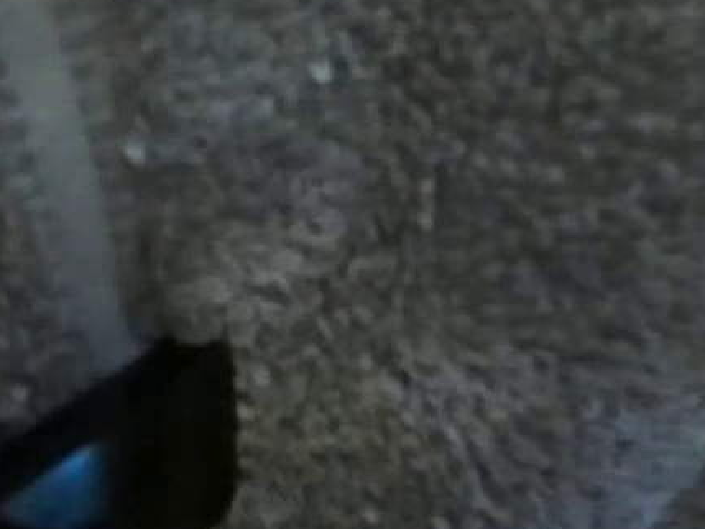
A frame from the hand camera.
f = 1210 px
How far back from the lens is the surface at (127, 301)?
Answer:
Close to 0.136 metres.
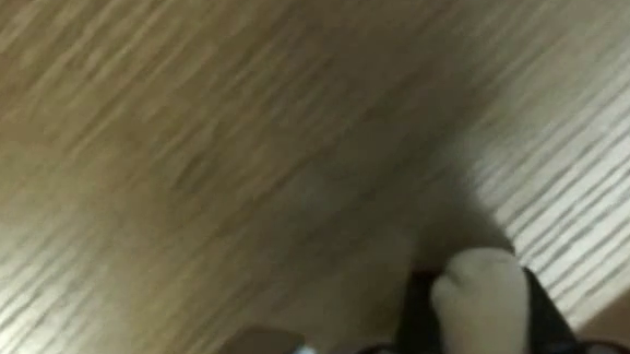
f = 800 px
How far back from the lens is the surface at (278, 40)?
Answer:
Close to 0.144 metres.
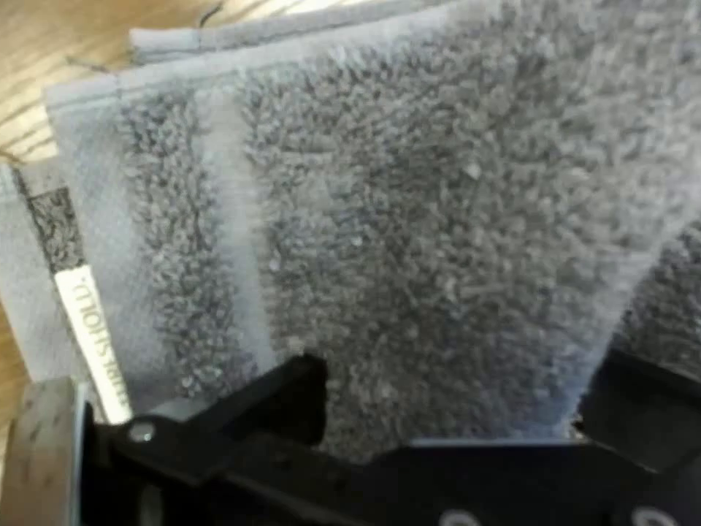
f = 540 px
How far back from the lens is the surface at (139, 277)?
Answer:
Close to 0.131 metres.
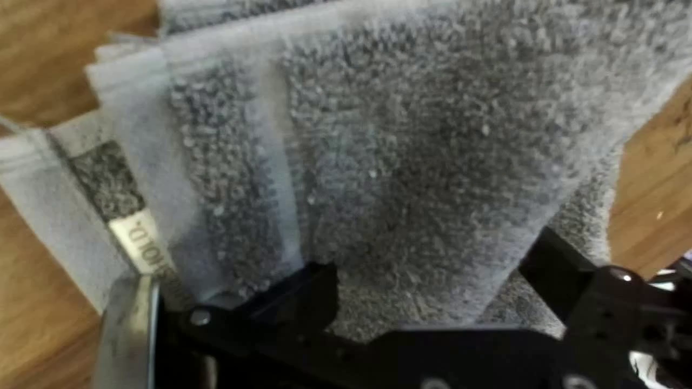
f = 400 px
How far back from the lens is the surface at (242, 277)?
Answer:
Close to 0.119 metres.
